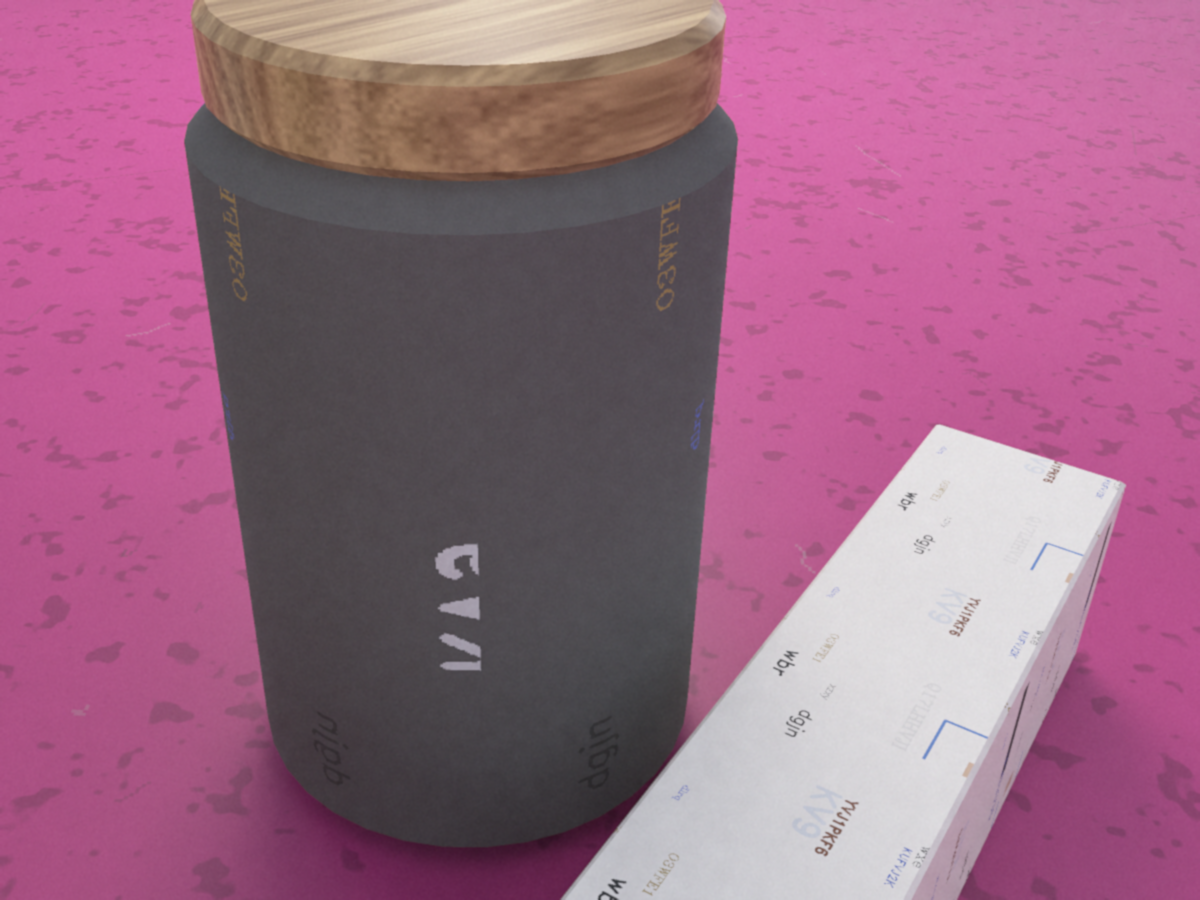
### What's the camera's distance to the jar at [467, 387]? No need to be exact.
about 180 mm

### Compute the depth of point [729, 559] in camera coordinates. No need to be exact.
about 312 mm

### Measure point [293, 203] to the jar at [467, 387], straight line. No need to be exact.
about 33 mm

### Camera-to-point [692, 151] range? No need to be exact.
about 186 mm

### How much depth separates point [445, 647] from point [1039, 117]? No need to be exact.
about 379 mm

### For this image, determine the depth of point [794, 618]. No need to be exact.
about 224 mm

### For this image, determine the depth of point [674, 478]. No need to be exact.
about 209 mm

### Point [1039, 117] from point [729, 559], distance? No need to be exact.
about 362 mm

